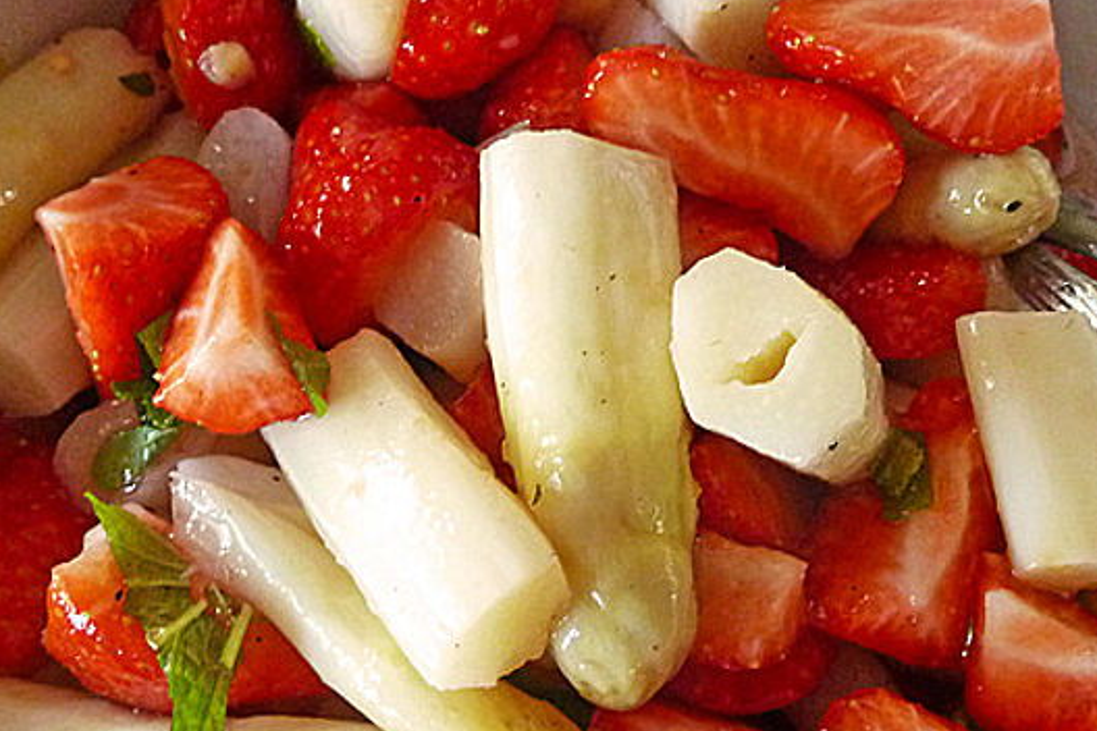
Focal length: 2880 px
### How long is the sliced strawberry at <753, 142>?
Approx. 3.4 cm.

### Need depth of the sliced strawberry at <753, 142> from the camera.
Approx. 30.2 cm.

